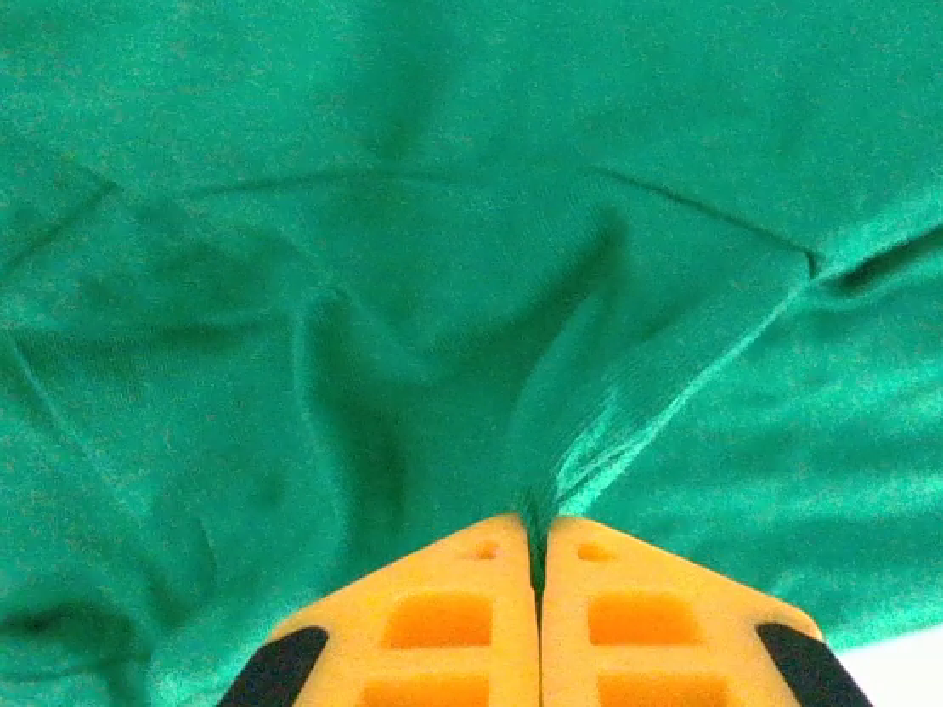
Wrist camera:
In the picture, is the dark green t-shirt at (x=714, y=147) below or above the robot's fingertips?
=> above
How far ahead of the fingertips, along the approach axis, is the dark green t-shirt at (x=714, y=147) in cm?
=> 8.4
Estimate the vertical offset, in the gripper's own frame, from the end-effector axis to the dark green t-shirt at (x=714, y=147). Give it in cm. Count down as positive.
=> -3.7
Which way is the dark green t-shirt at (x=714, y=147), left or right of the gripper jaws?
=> right
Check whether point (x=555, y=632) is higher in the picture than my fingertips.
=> no
